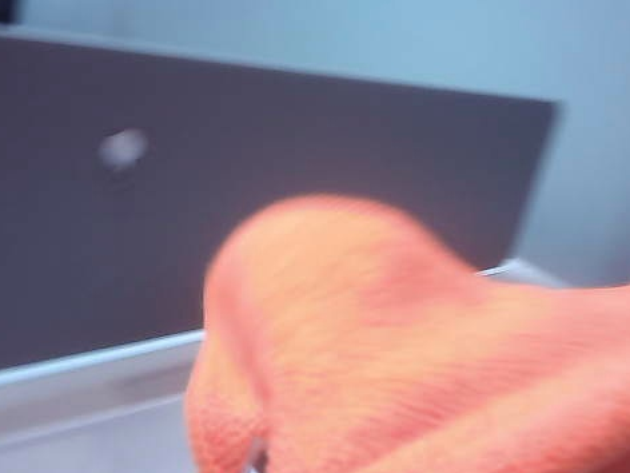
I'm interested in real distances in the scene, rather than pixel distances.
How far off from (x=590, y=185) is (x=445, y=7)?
50.3 cm

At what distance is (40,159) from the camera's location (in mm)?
518

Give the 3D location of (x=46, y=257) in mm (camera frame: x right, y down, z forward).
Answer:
(-243, 19, 561)

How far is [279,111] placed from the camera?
25.09 inches

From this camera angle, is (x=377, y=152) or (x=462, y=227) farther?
(x=462, y=227)

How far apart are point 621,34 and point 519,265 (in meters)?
0.440

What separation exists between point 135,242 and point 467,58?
3.011 ft

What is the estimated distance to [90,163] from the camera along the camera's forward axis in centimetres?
54.5

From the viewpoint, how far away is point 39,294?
573 mm

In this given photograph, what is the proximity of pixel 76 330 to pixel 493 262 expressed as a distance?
692mm

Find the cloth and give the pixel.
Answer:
[459, 394]

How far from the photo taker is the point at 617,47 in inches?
41.27

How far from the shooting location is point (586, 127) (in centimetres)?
109.7

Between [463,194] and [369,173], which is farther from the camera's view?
[463,194]

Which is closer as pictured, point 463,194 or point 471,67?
point 463,194

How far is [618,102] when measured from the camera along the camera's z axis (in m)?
1.053

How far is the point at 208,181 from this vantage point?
62.4 centimetres

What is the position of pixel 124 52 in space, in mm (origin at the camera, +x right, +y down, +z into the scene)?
(-160, -155, 519)
